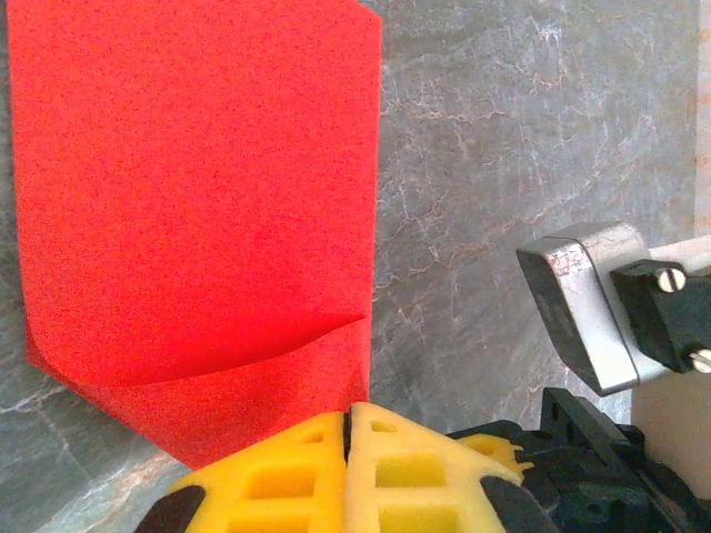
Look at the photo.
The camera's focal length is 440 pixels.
The camera sees the thin bright-red paper sheet at 189,190 at a depth of 10.4 cm.
In this image, the depth of the spot at 583,458 is roughly 12.2 cm.
The spot at 299,170 lies at a distance from the thin bright-red paper sheet at 189,190 of about 3.3 cm.
The depth at the spot at 373,70 is 14.3 cm.
